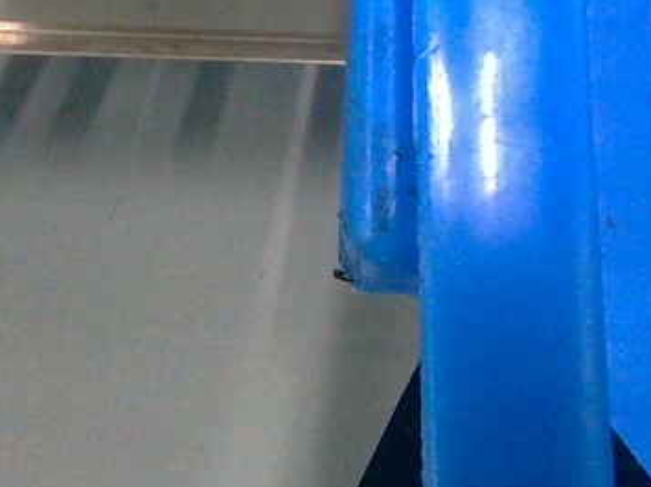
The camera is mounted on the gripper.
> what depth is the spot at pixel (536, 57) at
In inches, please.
2.6 in
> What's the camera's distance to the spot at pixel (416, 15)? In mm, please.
70 mm
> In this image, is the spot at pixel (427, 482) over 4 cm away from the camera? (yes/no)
Yes
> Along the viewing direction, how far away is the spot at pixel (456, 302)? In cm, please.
6.4 cm
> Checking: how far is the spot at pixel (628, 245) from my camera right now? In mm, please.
210 mm
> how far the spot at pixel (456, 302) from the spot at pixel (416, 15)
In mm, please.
28 mm
